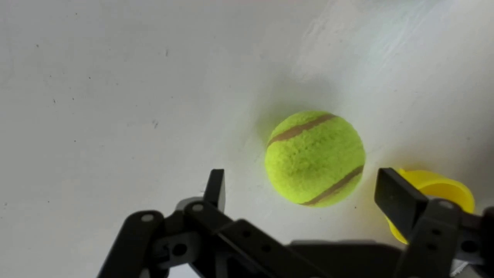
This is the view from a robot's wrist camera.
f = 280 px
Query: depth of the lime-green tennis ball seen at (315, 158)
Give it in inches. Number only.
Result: 6.6
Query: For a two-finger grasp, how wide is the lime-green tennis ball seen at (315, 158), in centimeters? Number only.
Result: 6.2
